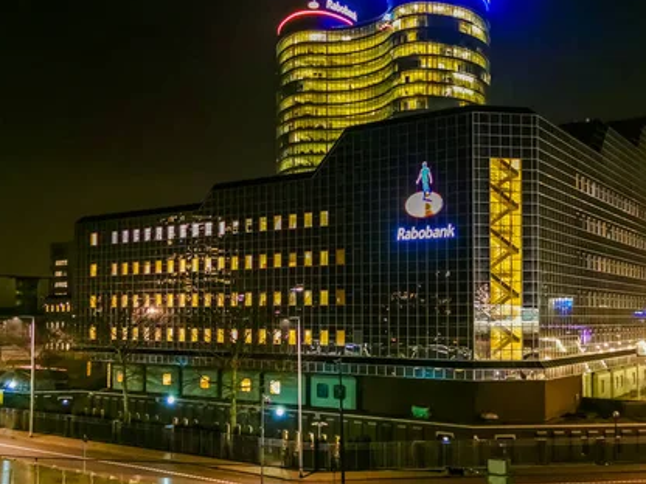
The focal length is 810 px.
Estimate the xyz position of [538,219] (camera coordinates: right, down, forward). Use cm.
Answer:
(1982, -208, 7449)

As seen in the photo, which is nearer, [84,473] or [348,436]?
[84,473]

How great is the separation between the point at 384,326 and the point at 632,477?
32.5 meters

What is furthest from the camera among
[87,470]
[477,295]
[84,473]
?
[477,295]

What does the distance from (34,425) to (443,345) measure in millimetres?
35833

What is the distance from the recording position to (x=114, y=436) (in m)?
61.5

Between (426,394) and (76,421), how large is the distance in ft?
99.9

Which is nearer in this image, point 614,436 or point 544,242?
point 614,436

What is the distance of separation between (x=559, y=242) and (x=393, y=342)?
19.0 meters

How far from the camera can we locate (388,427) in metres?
73.7

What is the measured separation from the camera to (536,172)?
74454mm

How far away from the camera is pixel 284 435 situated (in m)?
66.8

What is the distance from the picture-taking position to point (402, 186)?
79.7 m

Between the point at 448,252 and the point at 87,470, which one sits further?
the point at 448,252

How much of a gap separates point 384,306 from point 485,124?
20274 mm

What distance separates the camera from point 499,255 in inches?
2934

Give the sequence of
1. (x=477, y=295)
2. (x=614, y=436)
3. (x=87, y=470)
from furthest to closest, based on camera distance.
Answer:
(x=477, y=295), (x=614, y=436), (x=87, y=470)

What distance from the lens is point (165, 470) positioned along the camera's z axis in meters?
52.7

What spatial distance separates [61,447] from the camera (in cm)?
6075

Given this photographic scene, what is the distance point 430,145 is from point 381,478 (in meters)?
36.2

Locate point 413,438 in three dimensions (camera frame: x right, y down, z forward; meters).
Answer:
(7.99, 17.23, 72.05)

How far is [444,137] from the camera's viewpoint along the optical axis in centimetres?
7571

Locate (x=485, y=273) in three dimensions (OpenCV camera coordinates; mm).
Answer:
(14833, 2894, 74123)
